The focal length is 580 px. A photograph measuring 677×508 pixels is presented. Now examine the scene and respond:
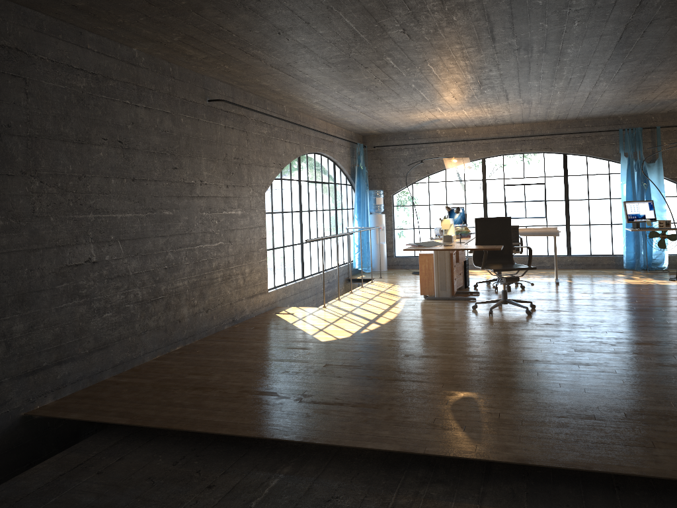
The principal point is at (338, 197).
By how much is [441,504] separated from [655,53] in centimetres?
471

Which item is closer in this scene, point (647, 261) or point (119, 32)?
point (119, 32)

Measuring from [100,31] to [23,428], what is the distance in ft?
8.84

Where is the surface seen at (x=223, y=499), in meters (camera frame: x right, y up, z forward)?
(-0.51, -1.33, 2.57)

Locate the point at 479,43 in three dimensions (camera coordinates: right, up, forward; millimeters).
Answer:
(1182, 1289, 4888)

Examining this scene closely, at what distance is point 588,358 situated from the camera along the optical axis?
4.32 meters

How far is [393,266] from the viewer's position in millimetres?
10830

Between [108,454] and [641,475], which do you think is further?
[108,454]

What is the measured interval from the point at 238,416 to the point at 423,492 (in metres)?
1.25

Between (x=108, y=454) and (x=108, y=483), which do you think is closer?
(x=108, y=483)

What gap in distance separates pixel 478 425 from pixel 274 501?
46.3 inches

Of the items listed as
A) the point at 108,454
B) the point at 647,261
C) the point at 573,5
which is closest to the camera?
the point at 108,454

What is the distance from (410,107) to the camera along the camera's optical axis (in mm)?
8002

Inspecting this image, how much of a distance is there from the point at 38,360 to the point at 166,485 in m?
1.48

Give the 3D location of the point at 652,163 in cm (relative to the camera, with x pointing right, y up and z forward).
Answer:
(501, 54, 931)

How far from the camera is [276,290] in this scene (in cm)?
707

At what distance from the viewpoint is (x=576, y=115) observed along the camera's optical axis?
9.34 m

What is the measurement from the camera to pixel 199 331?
214 inches

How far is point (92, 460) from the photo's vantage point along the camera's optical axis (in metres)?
3.03

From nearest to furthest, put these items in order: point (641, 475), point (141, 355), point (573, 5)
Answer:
1. point (641, 475)
2. point (573, 5)
3. point (141, 355)

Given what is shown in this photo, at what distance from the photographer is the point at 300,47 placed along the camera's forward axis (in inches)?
190

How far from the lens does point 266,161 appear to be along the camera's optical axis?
6949 millimetres

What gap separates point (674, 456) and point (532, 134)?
26.1ft
